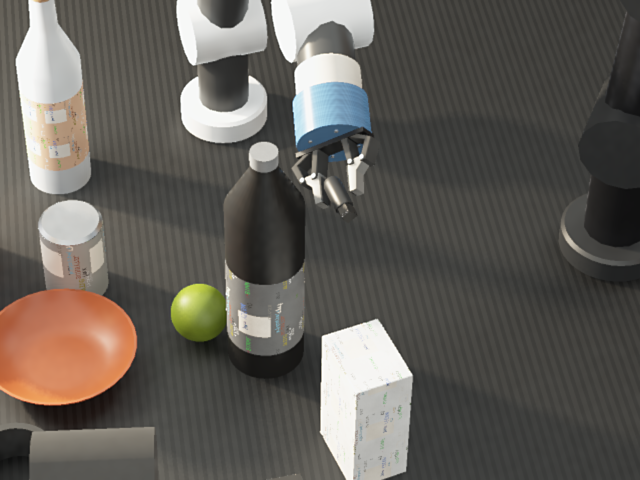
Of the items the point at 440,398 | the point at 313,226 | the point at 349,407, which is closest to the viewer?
the point at 349,407

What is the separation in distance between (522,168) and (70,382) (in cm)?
65.6

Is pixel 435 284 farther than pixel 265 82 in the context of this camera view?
No

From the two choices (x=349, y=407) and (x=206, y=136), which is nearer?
(x=349, y=407)

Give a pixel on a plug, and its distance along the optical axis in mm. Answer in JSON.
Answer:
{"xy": [340, 198], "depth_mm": 2052}

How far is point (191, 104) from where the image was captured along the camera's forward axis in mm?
2486

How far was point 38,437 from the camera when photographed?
5.543 ft

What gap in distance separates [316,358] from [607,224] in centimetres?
38.4

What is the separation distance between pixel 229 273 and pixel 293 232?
0.334ft

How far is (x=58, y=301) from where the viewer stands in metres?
2.252

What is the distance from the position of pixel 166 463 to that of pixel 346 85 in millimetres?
458

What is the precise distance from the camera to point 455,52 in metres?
2.622

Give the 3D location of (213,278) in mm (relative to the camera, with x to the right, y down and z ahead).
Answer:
(-128, 46, 2315)

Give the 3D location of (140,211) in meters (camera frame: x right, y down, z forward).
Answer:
(-0.223, -0.035, 2.395)

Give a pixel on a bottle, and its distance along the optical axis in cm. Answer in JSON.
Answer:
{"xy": [265, 268], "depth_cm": 207.6}

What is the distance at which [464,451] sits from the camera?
6.997 ft

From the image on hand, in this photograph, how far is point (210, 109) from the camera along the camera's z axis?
2.477 meters

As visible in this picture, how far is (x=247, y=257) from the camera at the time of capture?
2069 mm

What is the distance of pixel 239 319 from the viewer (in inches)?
84.57
